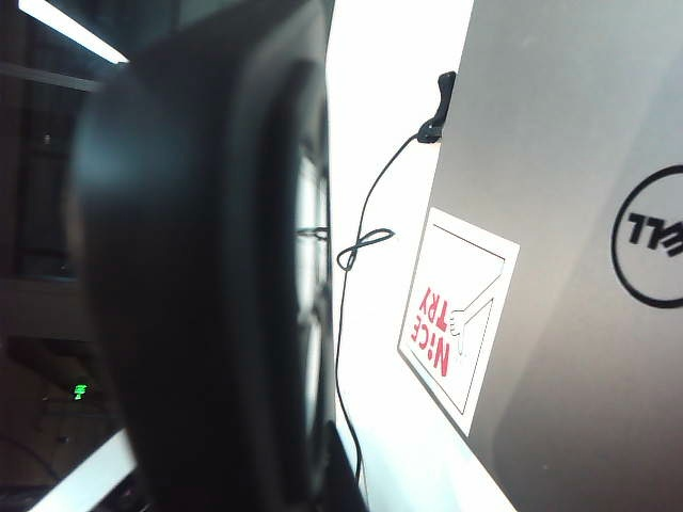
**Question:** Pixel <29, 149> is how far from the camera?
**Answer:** 387.4 centimeters or so.

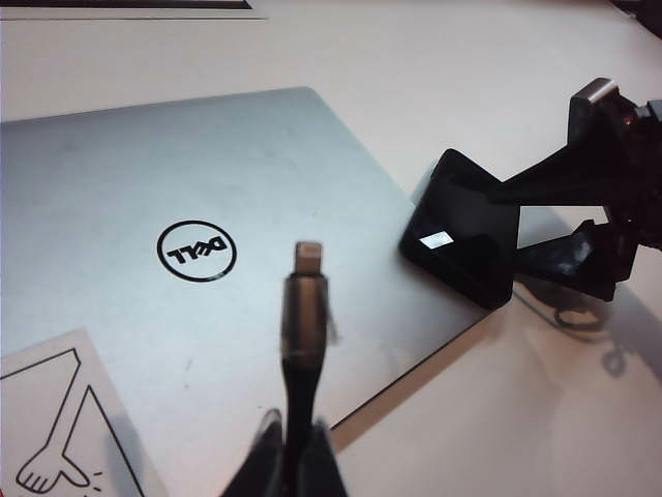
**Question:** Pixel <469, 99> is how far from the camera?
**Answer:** 51.9 centimeters or so.

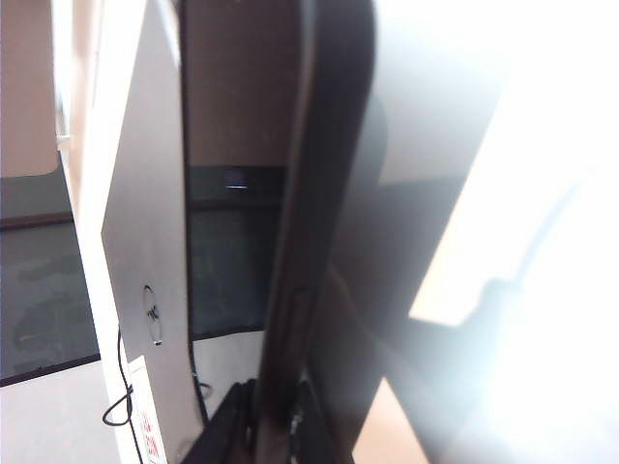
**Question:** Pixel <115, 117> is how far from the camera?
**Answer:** 37.7 centimeters or so.

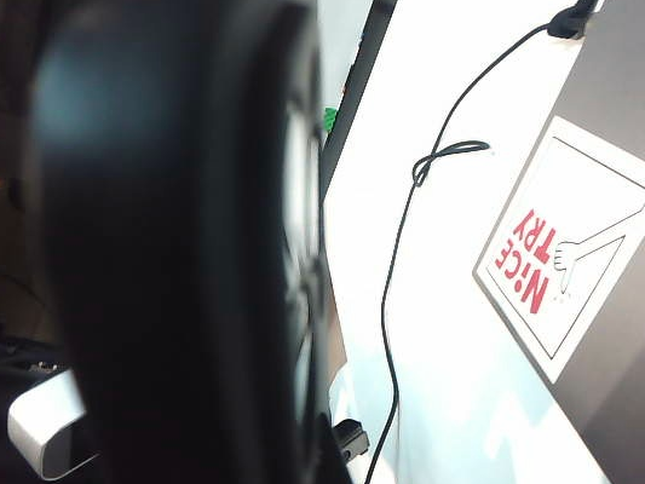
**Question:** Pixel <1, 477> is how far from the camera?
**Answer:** 25.7 centimeters or so.

